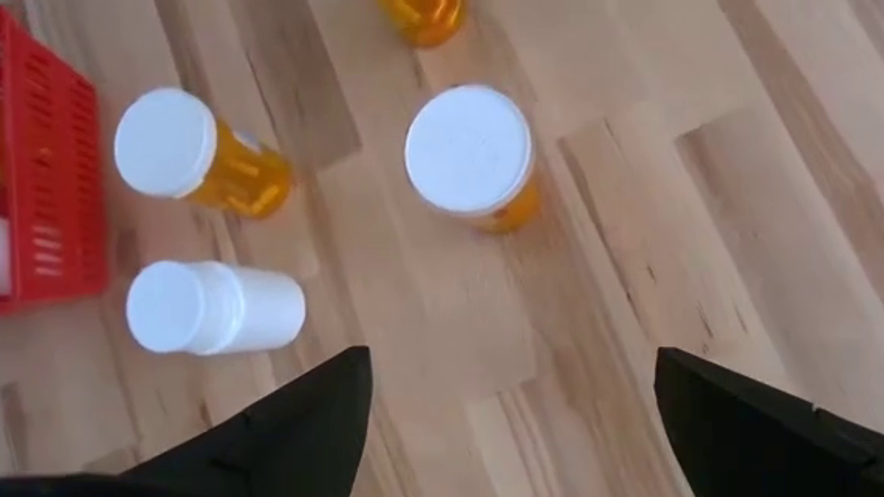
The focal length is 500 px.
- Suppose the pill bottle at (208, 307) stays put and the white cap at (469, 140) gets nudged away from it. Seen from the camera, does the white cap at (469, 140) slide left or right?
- right
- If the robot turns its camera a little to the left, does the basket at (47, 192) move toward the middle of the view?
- yes
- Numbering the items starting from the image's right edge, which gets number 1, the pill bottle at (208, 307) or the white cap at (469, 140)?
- the white cap
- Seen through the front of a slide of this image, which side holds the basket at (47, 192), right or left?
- left
